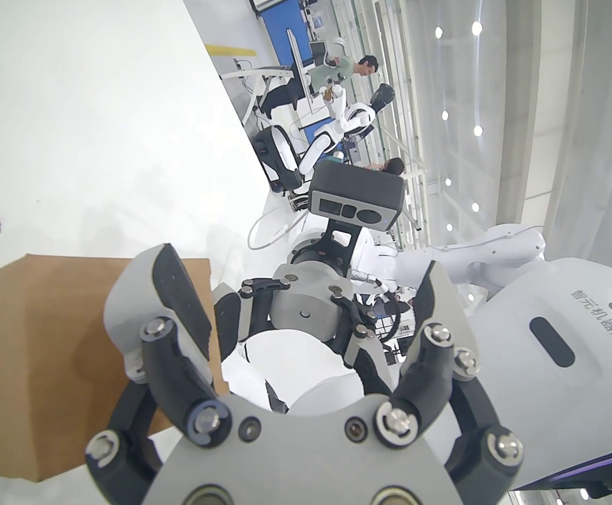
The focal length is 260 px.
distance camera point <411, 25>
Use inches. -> ~187.1 in
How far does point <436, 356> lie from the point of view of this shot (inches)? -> ~2.8 in
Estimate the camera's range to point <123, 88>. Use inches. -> ~10.5 in
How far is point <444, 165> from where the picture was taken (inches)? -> ~238.8 in
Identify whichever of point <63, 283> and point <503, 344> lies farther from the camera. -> Point <503, 344>
